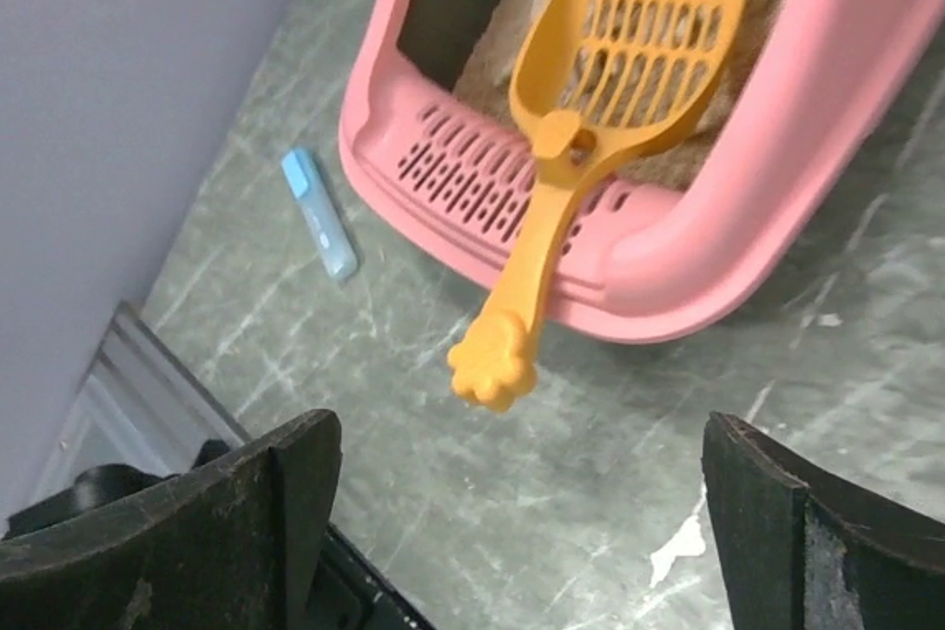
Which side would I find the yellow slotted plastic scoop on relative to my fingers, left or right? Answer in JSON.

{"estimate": "right"}

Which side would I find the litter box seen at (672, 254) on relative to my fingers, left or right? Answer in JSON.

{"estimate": "right"}

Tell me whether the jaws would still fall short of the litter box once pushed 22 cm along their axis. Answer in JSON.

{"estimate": false}

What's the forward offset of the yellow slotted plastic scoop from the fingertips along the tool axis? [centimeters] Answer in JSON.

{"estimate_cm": 27.8}

